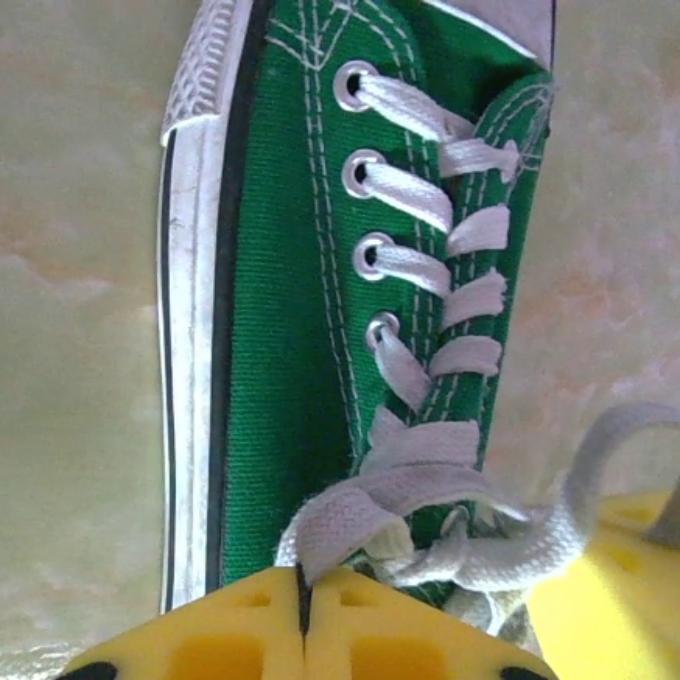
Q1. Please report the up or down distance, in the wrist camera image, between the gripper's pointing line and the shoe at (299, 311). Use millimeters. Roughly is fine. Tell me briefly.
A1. Around 23 millimetres up, I think.

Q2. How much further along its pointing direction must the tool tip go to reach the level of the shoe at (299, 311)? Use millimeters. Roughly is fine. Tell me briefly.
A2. About 45 millimetres.

